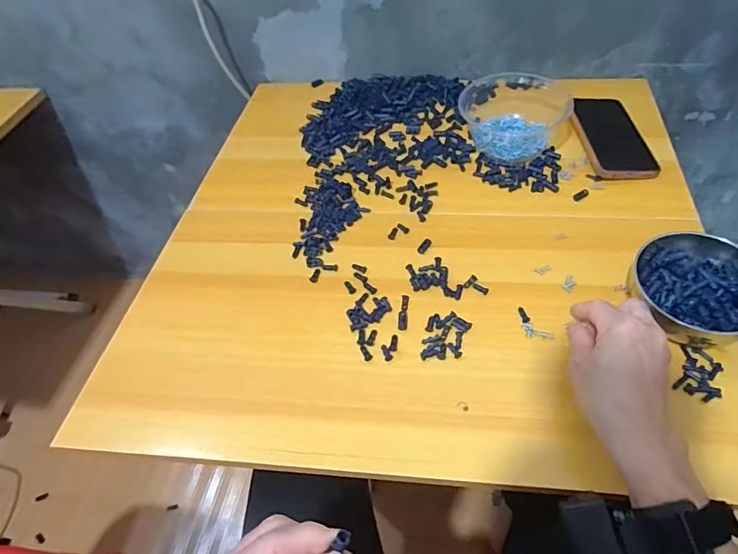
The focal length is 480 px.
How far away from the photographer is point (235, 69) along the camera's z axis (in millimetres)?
780

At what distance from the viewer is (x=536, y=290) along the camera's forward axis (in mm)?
468

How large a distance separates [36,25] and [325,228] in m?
0.626

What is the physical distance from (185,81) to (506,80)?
1.669ft

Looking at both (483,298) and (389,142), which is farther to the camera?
(389,142)

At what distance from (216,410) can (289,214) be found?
0.244 m

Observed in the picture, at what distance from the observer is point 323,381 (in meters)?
0.442

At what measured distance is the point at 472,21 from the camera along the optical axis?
661mm

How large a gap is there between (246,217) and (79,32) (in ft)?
1.590

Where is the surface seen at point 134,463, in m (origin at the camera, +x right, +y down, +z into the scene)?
(-0.441, 0.354, 0.960)

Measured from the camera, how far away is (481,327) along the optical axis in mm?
448

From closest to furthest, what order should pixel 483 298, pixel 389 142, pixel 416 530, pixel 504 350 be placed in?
pixel 504 350
pixel 483 298
pixel 389 142
pixel 416 530

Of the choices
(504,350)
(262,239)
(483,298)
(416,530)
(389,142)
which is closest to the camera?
(504,350)

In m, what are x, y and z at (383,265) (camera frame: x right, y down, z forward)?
(0.016, -0.012, 0.516)

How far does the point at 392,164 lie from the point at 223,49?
0.343 meters

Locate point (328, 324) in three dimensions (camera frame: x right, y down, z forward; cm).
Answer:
(-3.8, 4.6, 47.4)

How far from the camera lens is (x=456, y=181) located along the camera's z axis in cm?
59.1

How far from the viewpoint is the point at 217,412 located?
437mm

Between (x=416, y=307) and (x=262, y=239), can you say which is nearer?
(x=416, y=307)

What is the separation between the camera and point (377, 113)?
69.3 centimetres

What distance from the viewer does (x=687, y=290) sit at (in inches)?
15.46

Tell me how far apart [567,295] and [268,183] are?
0.383 meters

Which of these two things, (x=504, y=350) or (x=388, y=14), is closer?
(x=504, y=350)
